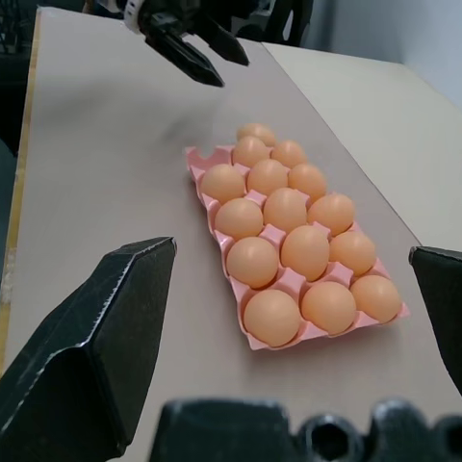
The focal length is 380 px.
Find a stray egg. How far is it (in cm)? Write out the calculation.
Position in the image: (270, 318)
Endpoints: (248, 303), (297, 330)
Size in pixels = sqrt((297 - 248)^2 + (330 - 303)^2) = 56 px
Actual size: about 3.7 cm
Depth = focal length * actual size / size in pixels = 380 * 3.7 / 56 = 25.1 cm
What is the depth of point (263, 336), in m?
0.247
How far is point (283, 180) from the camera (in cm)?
36.7
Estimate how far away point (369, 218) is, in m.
0.420
